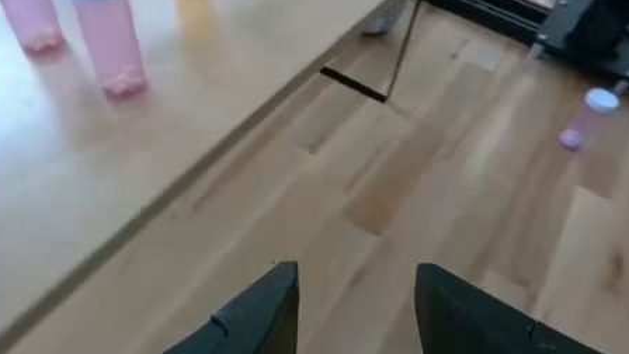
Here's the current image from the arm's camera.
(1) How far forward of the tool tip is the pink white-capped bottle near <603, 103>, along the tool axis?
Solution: 33.6cm.
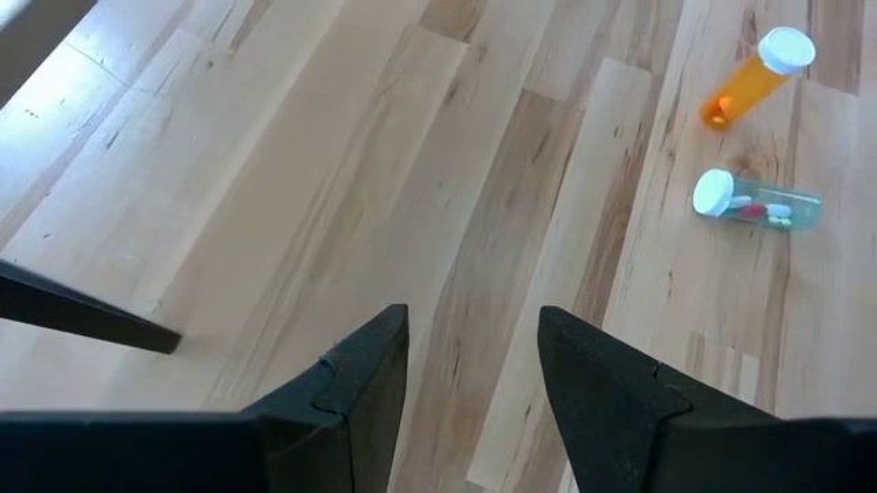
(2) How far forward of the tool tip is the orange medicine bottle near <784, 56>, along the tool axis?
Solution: 15.8cm.
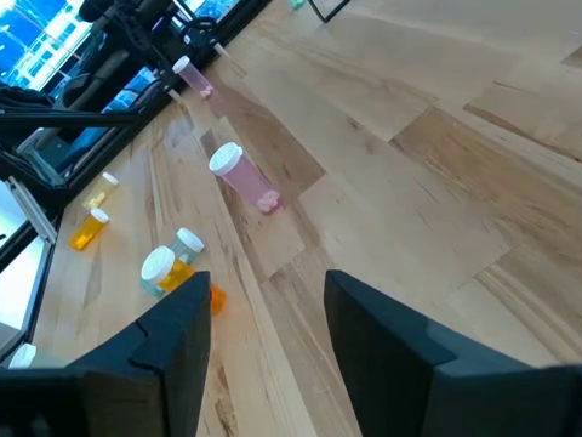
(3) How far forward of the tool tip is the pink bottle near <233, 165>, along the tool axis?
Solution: 18.4cm.
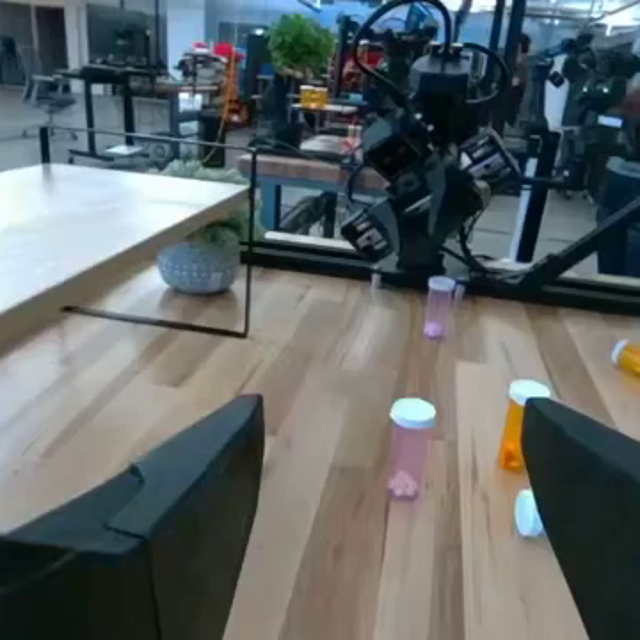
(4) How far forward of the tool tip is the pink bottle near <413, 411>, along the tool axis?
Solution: 21.3cm.
